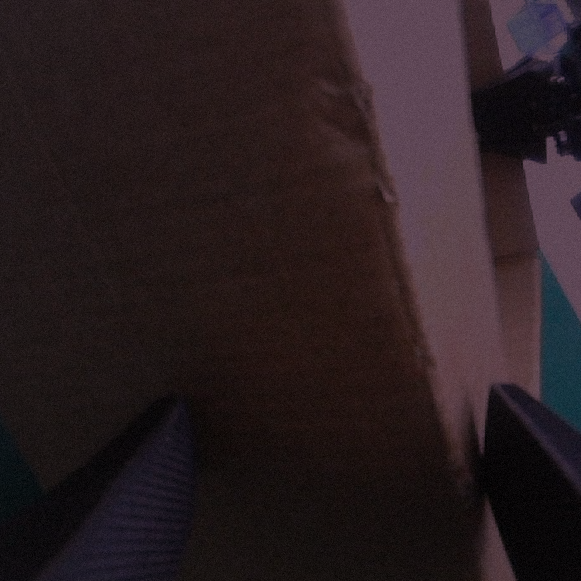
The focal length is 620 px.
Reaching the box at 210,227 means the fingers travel 2 cm to the left, 4 cm up and 1 cm back.
